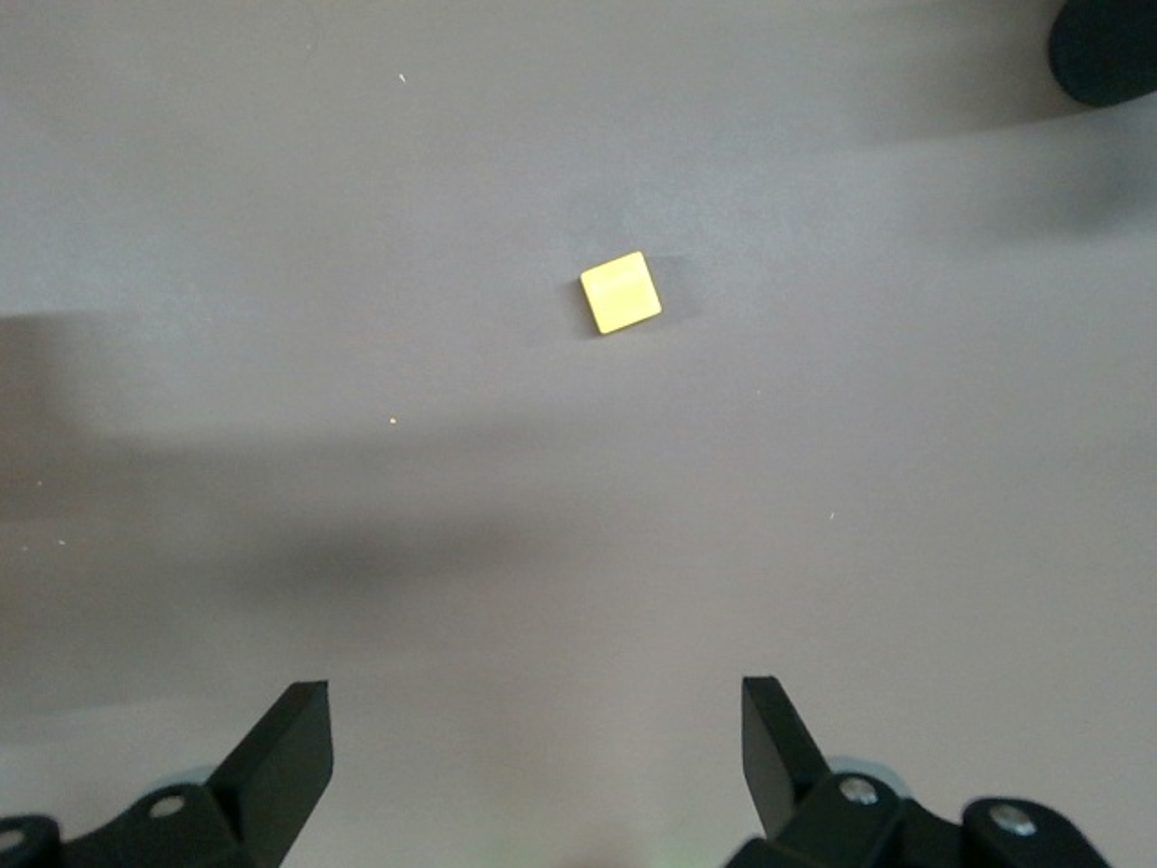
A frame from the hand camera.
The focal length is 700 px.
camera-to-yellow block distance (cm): 54.4
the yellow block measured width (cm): 5.2
